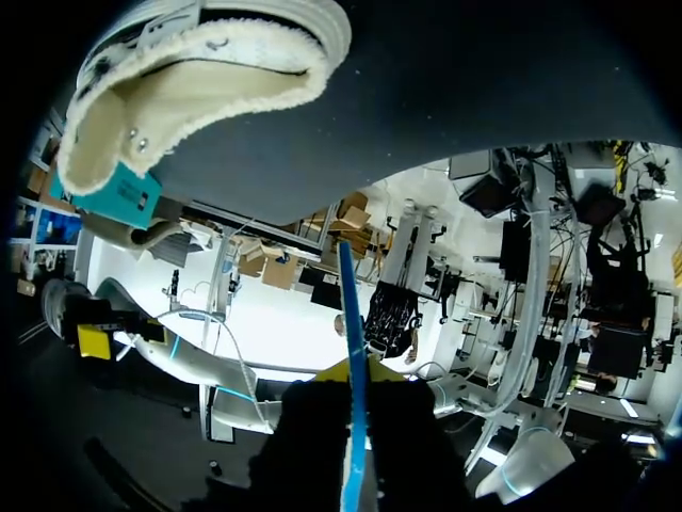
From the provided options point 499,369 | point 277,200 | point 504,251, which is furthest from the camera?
point 504,251

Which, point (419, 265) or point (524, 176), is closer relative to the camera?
point (524, 176)

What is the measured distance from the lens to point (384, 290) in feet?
6.028

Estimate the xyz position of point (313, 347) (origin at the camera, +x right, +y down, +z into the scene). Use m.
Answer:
(-0.678, 1.202, 3.455)

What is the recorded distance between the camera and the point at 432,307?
148.68 inches

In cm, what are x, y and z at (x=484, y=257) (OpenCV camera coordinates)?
(171.9, -20.7, 263.7)

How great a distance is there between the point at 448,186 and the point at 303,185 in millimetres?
1491

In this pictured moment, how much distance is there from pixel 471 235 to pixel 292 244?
6.158 feet

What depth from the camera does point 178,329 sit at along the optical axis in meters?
2.432

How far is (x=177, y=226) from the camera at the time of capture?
1.775 metres

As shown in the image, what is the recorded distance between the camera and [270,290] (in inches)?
119.05

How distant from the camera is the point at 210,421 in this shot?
1011 millimetres

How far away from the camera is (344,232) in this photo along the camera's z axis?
2840 mm

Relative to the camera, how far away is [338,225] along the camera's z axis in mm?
2152

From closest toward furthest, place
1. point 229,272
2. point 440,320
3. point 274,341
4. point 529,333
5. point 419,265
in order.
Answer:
point 529,333, point 229,272, point 419,265, point 274,341, point 440,320

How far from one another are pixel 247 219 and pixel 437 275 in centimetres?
293.0

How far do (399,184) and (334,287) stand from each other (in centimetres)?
186.4

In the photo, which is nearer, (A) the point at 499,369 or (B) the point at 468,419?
(A) the point at 499,369

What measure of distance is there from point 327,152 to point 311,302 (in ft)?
10.091

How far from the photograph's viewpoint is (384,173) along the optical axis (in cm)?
24.3

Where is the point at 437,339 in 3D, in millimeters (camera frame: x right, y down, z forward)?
(1553, 1264, 3923)

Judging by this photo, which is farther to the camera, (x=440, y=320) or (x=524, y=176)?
(x=440, y=320)

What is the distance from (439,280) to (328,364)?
7.616ft
